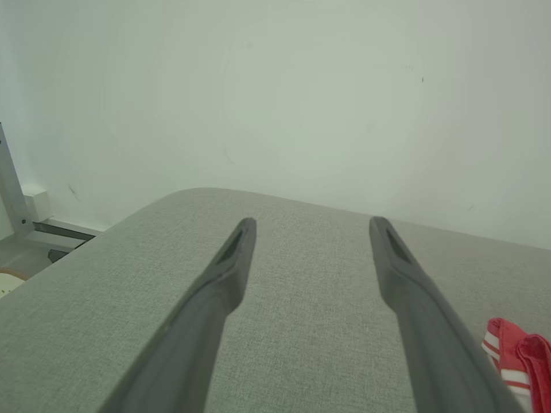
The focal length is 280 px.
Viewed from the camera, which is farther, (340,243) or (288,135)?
(288,135)

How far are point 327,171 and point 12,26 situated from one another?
2.808 ft

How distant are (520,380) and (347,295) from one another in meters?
0.16

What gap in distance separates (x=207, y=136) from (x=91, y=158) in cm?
35.4

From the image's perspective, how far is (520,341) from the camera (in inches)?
7.72

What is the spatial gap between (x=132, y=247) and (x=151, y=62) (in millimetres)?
484

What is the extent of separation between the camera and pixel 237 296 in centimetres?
8.7

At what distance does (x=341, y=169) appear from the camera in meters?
0.63

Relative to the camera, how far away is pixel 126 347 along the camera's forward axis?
23.8 cm

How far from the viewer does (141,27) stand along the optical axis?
63.9 cm

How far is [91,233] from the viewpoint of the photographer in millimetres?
882

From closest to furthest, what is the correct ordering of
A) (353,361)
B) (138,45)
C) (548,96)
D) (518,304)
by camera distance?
(353,361) < (518,304) < (548,96) < (138,45)

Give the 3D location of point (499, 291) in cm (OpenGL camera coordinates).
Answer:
(27.1, -10.3, -29.8)

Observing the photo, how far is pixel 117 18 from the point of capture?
647 millimetres

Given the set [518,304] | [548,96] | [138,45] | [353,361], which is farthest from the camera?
[138,45]

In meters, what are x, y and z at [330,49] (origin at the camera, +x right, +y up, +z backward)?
(0.109, 0.313, -0.550)

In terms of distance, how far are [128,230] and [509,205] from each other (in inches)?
29.36

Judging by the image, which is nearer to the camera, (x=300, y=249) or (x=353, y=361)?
(x=353, y=361)

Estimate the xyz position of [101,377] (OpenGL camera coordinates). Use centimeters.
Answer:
(-13.3, -13.0, -21.6)

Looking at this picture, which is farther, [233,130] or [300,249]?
[233,130]

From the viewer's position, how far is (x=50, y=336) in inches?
9.81

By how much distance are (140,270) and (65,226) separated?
74.4cm

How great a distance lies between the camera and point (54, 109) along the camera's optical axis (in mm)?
774
